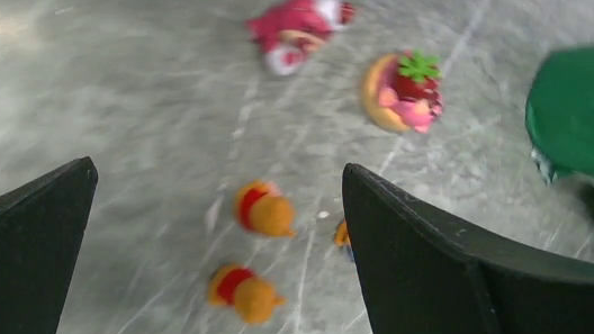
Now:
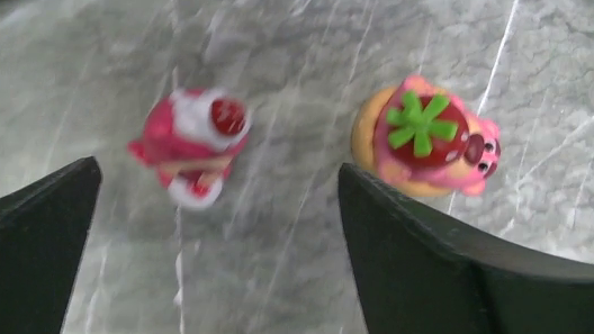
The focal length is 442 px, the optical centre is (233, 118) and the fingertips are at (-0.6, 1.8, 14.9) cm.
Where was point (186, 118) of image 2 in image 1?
[322, 4]
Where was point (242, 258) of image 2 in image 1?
[280, 123]
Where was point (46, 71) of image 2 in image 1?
out of view
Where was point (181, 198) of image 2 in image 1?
[275, 61]
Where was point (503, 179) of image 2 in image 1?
[428, 141]
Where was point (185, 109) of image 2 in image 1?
[321, 0]
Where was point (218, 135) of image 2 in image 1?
[337, 21]
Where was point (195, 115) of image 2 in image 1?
[328, 4]
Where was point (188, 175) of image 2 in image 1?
[295, 44]
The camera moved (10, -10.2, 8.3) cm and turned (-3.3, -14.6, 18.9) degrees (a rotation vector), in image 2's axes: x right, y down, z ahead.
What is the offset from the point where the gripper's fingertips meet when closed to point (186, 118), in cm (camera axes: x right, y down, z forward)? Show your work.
Match in image 1: (322, 4)
Lens distortion: small
With the camera's turn undone = (322, 4) rotated by (3.3, 14.6, -18.9) degrees = (397, -78)
Disparity in x = 397 − 186 = 211 px
Pixels from centre = 397 − 233 = 164 px
Depth = (focal length × move right − pixels from centre × move ahead) / disparity = (442 × 10 − 164 × 8.3) / 211 = (4420 − 1361.2) / 211 = 3058.8 / 211 = 14.5 cm
Right of the camera = (x − centre x) × depth / focal length = (186 − 233) × 14.5 / 442 = -1.5 cm
Down from the camera = (y − centre y) × depth / focal length = (118 − 118) × 14.5 / 442 = 0.0 cm
Offset = (right, down, depth) − fingertips = (-1.5, 0.0, 14.5) − (-0.6, 1.8, 14.9) = (-0.9, -1.8, -0.4) cm
Would the fingertips close on that exact spot? maybe
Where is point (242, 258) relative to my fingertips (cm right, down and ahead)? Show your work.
Match in image 1: (280, 123)
Lens distortion: small
With the camera's turn undone = (280, 123) rotated by (3.3, 14.6, -18.9) degrees = (393, 62)
Disparity in y = 62 − 258 = -196 px
Pixels from centre = 62 − 118 = -56 px
Depth = (focal length × move down − pixels from centre × move ahead) / disparity = (442 × (-10.2) − (-56) × 8.3) / (-196) = (-4508.4 − (-464.8)) / (-196) = -4043.6 / (-196) = 20.6 cm
Right of the camera = (x − centre x) × depth / focal length = (242 − 233) × 20.6 / 442 = 0.4 cm
Down from the camera = (y − centre y) × depth / focal length = (258 − 118) × 20.6 / 442 = 6.5 cm
Offset = (right, down, depth) − fingertips = (0.4, 6.5, 20.6) − (-0.6, 1.8, 14.9) = (1.0, 4.7, 5.7) cm
Would the fingertips close on that exact spot? no
